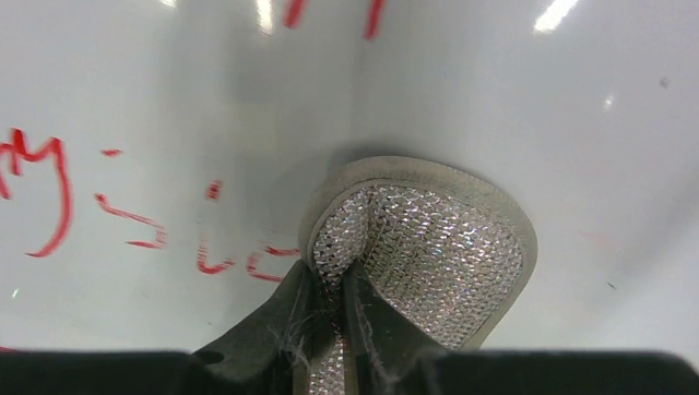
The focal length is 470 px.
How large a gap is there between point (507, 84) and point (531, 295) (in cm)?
8.1

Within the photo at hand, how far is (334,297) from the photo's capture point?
5.21 inches

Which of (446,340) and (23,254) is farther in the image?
(23,254)

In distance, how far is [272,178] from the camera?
145mm

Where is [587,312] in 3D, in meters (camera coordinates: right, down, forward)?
(0.084, 0.041, 0.169)

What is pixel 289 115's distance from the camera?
131mm

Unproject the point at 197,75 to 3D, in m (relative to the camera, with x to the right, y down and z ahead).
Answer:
(-0.041, -0.033, 0.126)

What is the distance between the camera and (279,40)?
11.8 centimetres

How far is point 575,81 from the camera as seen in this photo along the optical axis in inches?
4.64

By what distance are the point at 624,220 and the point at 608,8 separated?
6.5cm

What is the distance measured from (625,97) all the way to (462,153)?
0.041 metres

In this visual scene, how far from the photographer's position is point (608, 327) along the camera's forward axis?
0.565 ft

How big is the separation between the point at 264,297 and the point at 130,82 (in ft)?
0.304

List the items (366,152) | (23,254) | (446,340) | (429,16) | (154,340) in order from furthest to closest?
(154,340)
(23,254)
(446,340)
(366,152)
(429,16)

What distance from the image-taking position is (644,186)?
134 millimetres

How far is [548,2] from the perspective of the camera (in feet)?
0.352

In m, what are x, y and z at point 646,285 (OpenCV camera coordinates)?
(0.097, 0.029, 0.157)

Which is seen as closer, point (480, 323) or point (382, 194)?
point (382, 194)

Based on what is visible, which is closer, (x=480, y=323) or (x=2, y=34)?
(x=2, y=34)

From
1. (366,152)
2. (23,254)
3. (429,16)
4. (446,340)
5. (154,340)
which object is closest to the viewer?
(429,16)

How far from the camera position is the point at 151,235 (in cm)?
16.7

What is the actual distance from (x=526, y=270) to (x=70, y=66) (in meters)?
0.146

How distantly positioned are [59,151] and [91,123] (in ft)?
0.060
